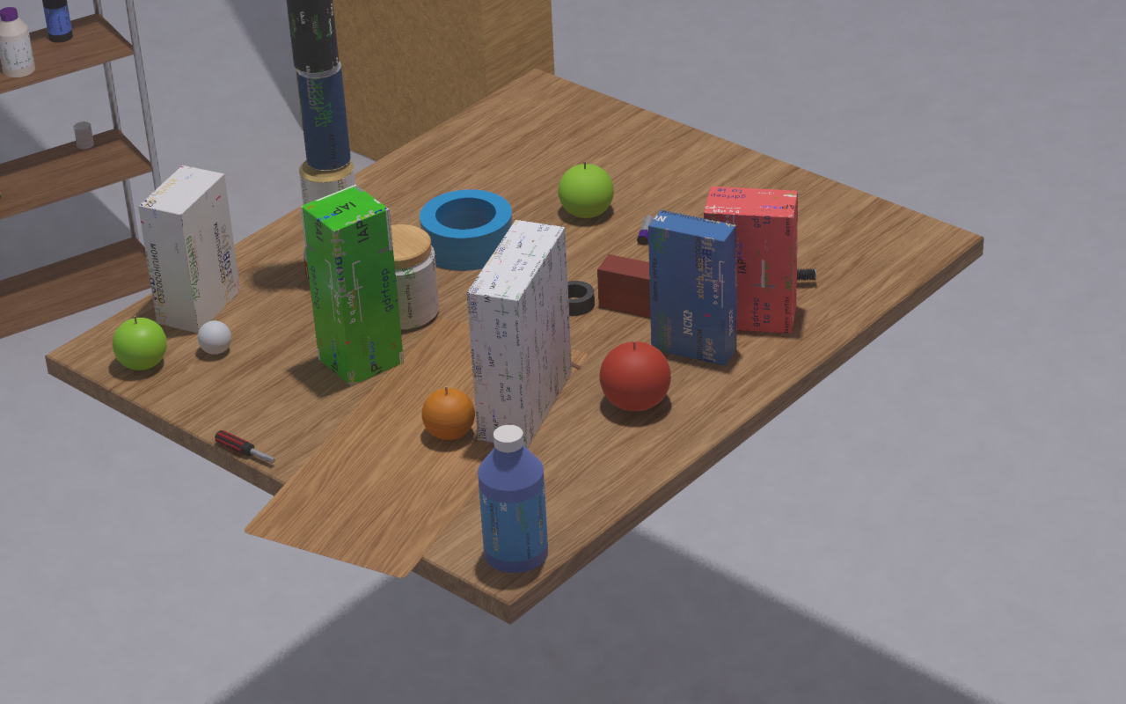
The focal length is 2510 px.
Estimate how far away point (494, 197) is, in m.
3.155
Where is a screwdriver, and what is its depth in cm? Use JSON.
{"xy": [240, 445], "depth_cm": 280.5}
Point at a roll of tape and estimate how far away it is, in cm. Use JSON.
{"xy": [583, 300], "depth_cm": 300.7}
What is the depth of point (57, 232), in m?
4.857
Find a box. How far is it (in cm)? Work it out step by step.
Location: (624, 285)
Endpoints: (623, 257), (623, 311)
Apparent size = 311 − 257 = 54 px
True size ≈ 6.6 cm
Distance = focal length × true size / apparent size = 2510 × 6.6 / 54 = 306.8 cm
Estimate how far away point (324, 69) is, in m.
2.923
